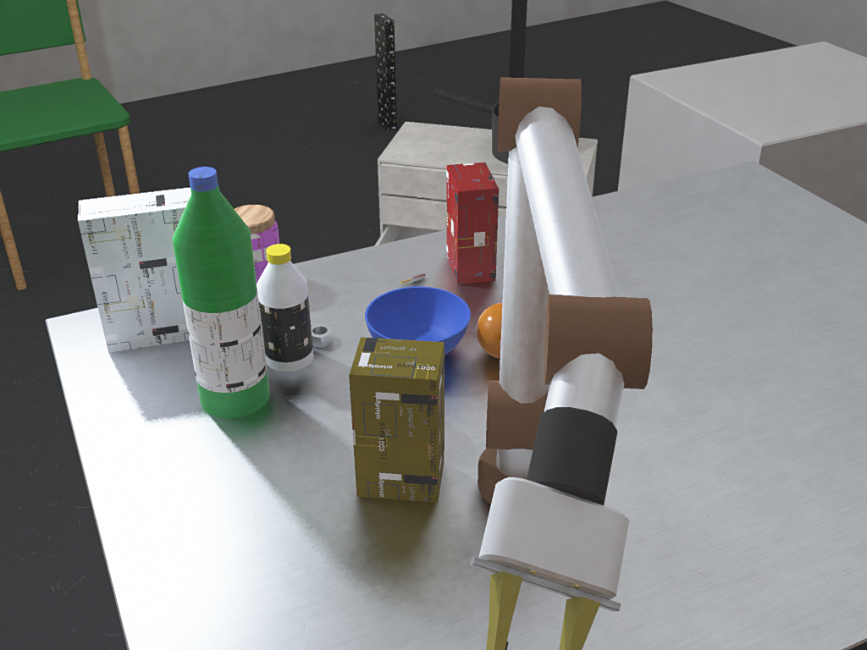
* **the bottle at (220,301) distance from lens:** 112.3 cm
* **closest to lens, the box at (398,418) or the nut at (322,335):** The box
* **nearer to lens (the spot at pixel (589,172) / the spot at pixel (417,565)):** The spot at pixel (417,565)
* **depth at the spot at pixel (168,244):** 127.3 cm
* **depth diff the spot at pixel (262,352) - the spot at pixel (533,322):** 20.3 cm
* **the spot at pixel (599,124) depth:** 397.6 cm
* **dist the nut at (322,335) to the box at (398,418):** 34.0 cm
